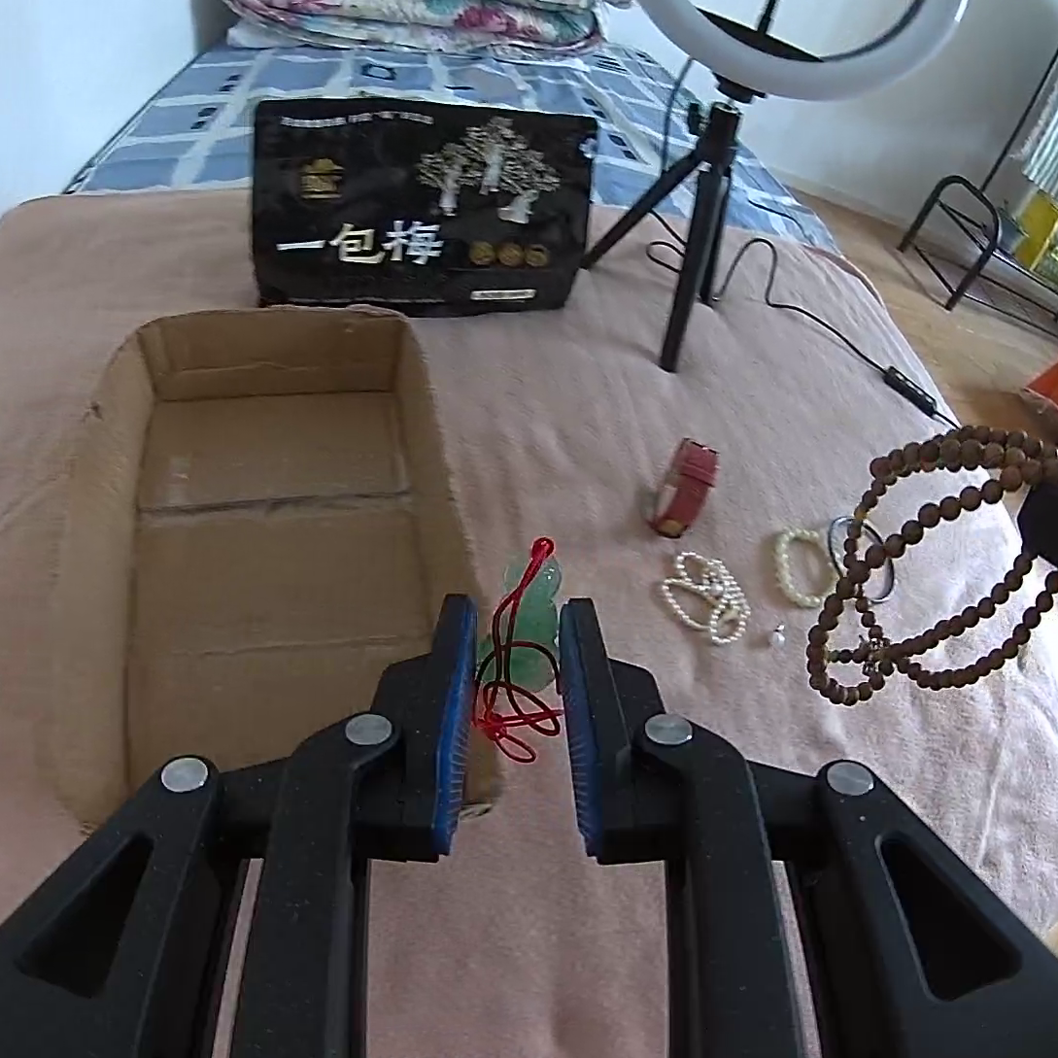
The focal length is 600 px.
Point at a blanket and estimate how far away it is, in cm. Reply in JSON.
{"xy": [926, 578], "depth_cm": 37.7}
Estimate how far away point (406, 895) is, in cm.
20.9
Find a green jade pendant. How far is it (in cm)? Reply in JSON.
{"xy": [530, 619], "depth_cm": 12.1}
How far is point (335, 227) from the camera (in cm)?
36.4
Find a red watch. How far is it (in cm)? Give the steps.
Pixel: (689, 488)
Edge pixels: (661, 535), (706, 446)
Span in the image = √((706 - 661)² + (535 - 446)²) = 100 px
Real span ≈ 5.8 cm
Depth = focal length · real span / span in the image = 600 · 5.8 / 100 = 34.8 cm
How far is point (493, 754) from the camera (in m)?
0.203
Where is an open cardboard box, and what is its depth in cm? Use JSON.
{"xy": [141, 472], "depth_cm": 29.0}
